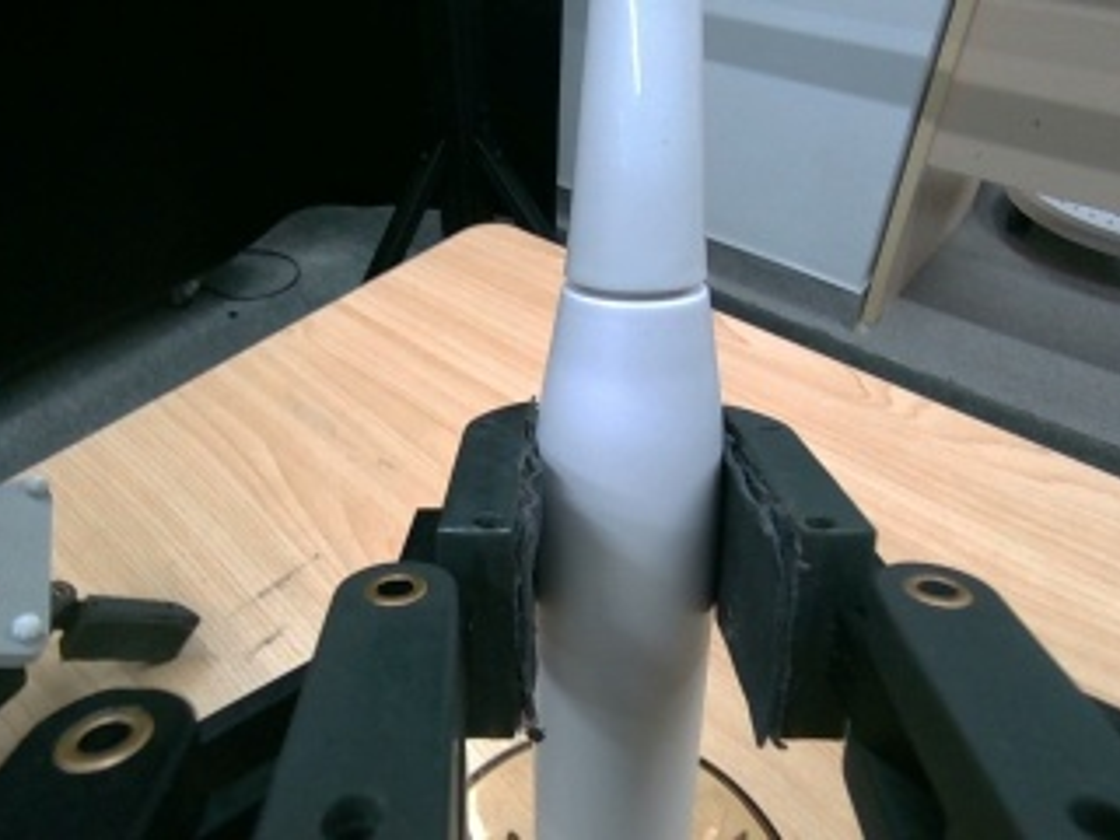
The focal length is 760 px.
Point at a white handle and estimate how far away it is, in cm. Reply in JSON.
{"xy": [631, 351], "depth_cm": 8.1}
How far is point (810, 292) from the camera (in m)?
1.422
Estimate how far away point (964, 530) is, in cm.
32.8
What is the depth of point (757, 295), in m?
1.481
